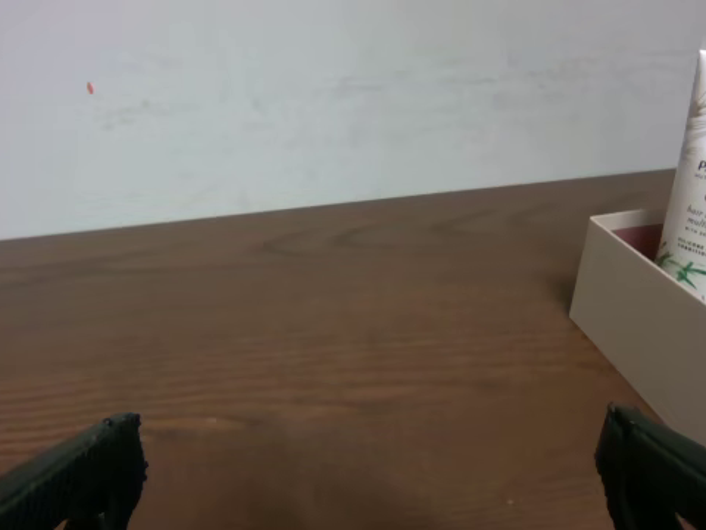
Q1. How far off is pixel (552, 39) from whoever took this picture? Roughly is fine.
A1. 555 mm

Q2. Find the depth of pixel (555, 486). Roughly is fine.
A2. 264 mm

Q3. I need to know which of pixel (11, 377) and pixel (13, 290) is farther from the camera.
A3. pixel (13, 290)

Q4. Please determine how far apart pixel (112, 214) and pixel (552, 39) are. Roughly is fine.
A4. 571 mm

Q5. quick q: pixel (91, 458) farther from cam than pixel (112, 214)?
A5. no

